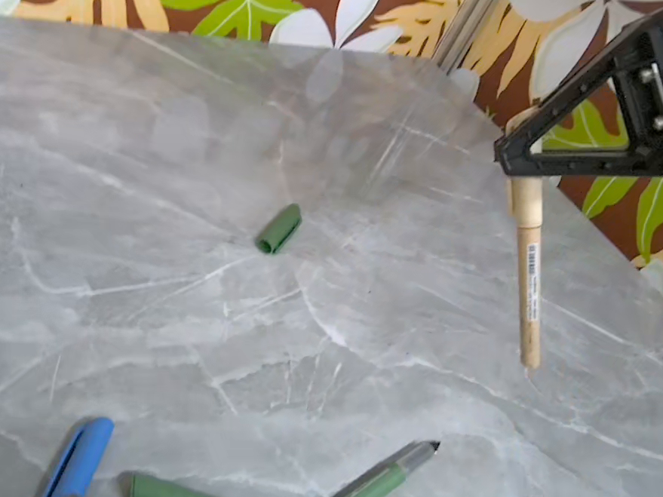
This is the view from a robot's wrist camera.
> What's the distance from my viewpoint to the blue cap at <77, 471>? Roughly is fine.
Roughly 227 millimeters.
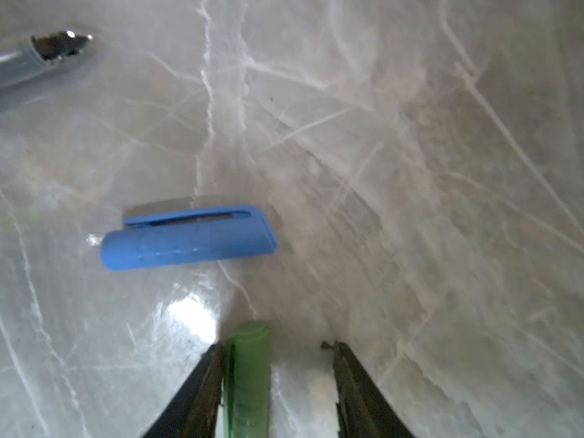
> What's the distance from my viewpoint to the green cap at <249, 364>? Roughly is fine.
Roughly 92 millimeters.
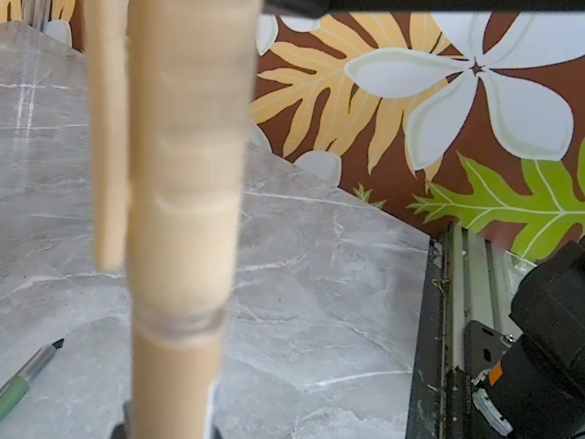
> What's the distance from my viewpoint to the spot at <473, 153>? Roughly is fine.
Roughly 695 millimeters.
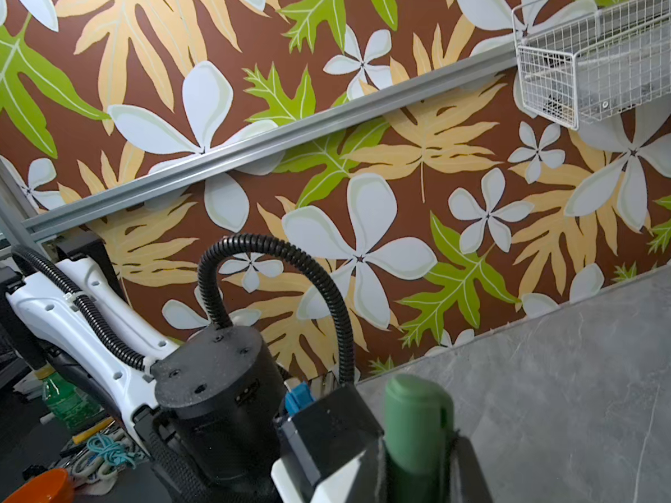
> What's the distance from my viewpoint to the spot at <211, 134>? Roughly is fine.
Roughly 593 millimeters.
